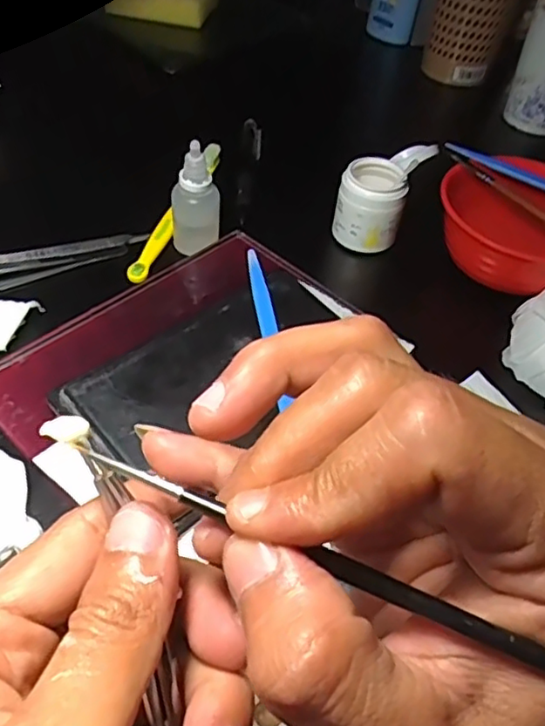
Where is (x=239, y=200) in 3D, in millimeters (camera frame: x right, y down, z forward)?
(-24, -116, 445)

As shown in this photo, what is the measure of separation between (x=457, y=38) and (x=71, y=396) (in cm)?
51.8

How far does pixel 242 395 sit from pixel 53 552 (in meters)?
0.060

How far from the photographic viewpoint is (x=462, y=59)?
1.982ft

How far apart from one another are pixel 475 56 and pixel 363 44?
0.146 metres

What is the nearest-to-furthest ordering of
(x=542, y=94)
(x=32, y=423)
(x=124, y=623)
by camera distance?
(x=124, y=623)
(x=32, y=423)
(x=542, y=94)

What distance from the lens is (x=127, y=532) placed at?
14.8 cm

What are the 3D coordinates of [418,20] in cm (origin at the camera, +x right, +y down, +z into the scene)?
(15.7, -36.8, 66.2)

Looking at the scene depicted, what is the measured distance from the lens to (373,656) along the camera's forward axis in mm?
117

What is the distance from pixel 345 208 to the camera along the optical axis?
41.6cm

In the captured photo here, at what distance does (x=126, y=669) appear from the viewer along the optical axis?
0.127m

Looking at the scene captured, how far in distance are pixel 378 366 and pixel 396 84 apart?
640mm

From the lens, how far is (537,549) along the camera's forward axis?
4.61 inches

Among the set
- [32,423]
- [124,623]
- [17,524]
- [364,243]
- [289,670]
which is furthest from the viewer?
[364,243]

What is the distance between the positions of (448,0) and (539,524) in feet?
1.982

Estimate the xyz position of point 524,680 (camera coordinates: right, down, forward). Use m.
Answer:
(0.049, 0.062, 0.124)

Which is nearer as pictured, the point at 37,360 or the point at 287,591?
the point at 287,591

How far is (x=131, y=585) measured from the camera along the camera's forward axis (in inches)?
5.52

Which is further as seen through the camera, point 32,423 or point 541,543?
point 32,423

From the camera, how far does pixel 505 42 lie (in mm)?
606

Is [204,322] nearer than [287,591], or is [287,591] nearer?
[287,591]

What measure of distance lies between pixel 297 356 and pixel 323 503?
4.1cm

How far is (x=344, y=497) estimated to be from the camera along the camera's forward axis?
4.72 inches
